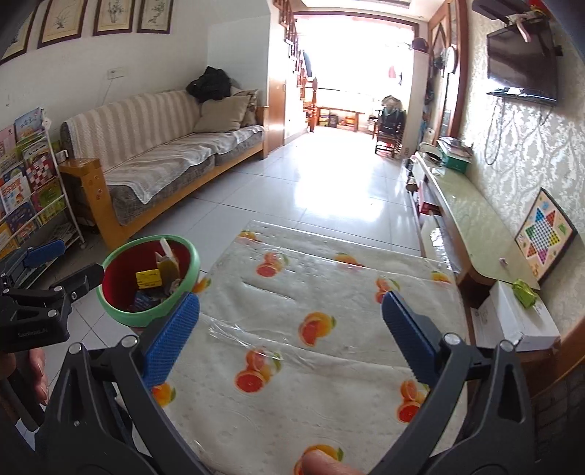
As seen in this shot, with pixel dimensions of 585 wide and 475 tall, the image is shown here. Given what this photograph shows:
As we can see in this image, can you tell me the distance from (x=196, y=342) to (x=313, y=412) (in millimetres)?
208

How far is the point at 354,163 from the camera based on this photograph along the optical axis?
8.028 ft

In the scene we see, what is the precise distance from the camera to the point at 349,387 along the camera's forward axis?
0.258 metres

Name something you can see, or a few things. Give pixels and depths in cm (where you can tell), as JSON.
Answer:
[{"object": "white box", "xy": [519, 322]}, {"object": "yellow carton", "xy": [148, 278], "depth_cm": 39.6}]

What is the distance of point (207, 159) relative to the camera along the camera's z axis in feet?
4.647

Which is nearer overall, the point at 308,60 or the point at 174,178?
the point at 174,178

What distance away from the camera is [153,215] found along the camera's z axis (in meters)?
1.115

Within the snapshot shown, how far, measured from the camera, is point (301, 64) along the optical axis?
2713 millimetres

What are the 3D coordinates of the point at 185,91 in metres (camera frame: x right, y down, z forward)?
(-0.999, -1.305, 1.676)

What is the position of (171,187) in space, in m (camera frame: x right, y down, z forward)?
(-0.696, -0.240, 1.167)

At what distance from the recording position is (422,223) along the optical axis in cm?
123.0

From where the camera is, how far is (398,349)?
0.999 ft

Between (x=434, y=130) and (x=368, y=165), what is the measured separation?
0.973 m

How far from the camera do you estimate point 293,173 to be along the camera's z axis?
2066 mm

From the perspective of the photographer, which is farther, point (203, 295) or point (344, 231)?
point (344, 231)

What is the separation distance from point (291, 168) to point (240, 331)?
2.007 meters

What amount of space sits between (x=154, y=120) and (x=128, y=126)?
0.872 feet
